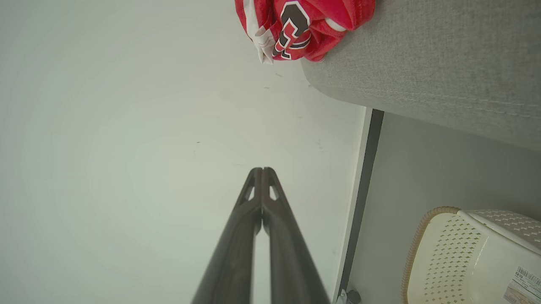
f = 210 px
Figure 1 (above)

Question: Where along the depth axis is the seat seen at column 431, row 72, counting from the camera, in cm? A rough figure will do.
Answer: 14

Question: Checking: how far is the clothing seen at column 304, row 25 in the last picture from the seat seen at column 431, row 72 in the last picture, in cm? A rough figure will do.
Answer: 13

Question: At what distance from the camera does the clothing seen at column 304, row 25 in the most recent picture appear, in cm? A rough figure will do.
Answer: 21

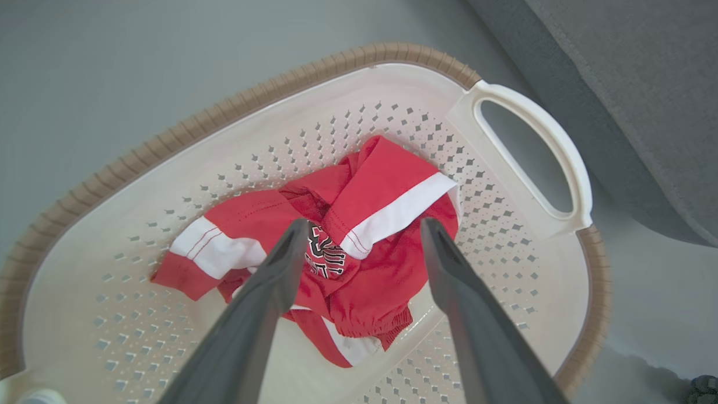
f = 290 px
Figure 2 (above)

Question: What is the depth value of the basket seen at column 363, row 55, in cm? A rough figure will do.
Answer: 19

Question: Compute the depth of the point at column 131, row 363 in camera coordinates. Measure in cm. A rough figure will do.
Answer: 16

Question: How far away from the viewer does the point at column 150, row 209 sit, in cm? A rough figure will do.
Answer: 18

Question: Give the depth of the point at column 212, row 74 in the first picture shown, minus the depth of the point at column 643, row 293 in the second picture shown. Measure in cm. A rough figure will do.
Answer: 18

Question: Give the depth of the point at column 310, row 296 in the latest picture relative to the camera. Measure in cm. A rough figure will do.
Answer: 21

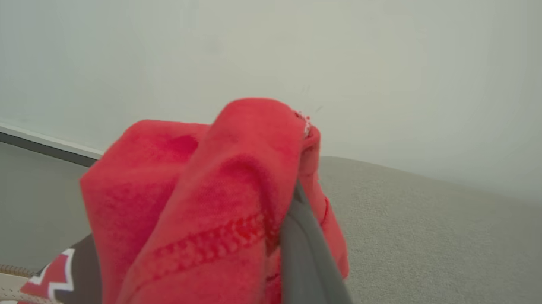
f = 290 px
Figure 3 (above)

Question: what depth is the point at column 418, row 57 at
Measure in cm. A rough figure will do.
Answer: 48

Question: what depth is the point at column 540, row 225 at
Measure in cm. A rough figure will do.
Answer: 41

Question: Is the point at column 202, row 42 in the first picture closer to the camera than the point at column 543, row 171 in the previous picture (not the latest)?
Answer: no

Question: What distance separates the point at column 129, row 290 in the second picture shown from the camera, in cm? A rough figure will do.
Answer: 18

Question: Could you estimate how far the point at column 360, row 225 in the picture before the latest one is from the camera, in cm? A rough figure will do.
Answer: 23

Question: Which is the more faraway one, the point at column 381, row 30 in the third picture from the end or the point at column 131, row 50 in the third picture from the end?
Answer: point at column 131, row 50 in the third picture from the end

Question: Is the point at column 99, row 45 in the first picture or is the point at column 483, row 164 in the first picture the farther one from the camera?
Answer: point at column 99, row 45 in the first picture

